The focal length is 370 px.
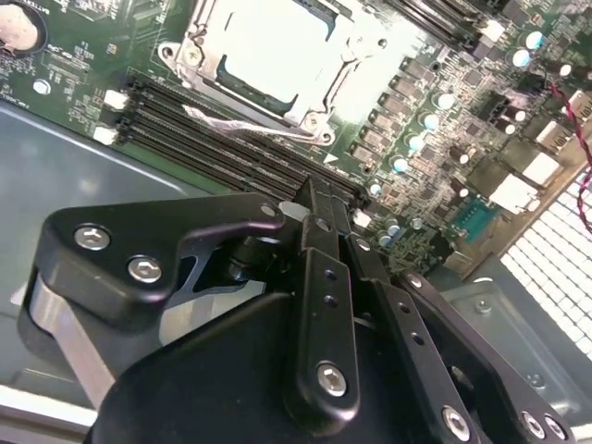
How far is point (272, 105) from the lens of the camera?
7.62 inches

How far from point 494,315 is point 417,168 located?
0.091m

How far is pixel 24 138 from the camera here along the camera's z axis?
7.57 inches

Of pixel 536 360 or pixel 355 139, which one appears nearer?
pixel 536 360

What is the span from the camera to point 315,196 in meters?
0.143

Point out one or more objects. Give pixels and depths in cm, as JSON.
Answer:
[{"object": "silvery cpu cover", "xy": [205, 57], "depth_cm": 18.0}]

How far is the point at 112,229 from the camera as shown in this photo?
7.4cm

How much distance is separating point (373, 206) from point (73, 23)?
0.180 m

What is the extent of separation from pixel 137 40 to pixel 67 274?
0.157 metres

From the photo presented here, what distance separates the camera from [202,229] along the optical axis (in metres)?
0.088

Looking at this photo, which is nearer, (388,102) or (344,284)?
(344,284)

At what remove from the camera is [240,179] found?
0.218m

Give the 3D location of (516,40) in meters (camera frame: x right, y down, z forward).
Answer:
(0.114, -0.093, 0.187)

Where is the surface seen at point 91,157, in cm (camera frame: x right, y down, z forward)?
(-11.0, -3.4, 19.8)

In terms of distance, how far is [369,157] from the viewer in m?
0.214

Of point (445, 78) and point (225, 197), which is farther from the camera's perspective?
point (445, 78)

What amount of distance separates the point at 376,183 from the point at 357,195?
14 mm

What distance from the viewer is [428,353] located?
0.080m
